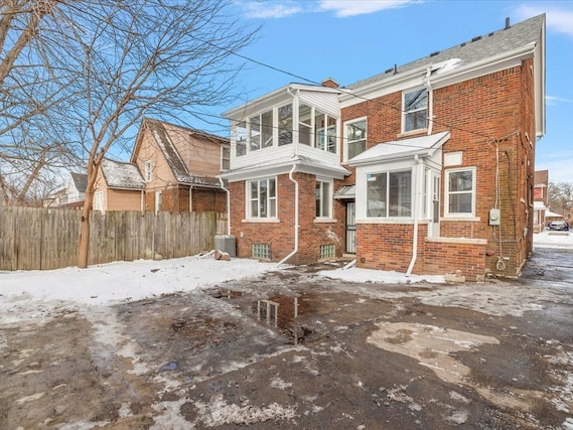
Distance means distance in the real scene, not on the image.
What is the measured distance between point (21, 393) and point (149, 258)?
9034 mm

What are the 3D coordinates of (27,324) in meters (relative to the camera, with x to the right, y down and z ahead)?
(-4.19, 1.77, 4.54)

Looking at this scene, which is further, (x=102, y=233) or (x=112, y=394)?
(x=102, y=233)

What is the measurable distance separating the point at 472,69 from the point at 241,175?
8.75m

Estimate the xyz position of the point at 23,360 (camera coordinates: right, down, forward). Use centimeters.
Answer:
(-317, 174, 338)

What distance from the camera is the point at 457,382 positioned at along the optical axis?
120 inches

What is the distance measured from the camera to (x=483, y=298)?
6276 millimetres

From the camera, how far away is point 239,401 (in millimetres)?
2660

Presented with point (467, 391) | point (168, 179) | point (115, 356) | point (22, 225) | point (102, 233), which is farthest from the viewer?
point (168, 179)

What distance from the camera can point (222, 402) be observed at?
8.66 feet

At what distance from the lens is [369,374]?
317 centimetres

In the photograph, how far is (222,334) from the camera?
4.26 meters

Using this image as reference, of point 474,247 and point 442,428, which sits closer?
point 442,428

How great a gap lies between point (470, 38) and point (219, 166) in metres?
14.3

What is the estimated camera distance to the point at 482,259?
7636 mm

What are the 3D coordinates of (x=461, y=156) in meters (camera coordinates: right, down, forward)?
(5.59, -1.87, 9.43)

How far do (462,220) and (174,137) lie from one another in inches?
635

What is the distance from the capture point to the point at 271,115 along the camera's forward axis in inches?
466

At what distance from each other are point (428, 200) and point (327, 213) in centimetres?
391

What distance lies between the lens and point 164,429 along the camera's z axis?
227cm

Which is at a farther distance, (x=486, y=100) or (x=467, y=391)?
(x=486, y=100)

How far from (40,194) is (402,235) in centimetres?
2744

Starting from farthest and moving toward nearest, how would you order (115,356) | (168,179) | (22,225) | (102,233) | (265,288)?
1. (168,179)
2. (102,233)
3. (22,225)
4. (265,288)
5. (115,356)
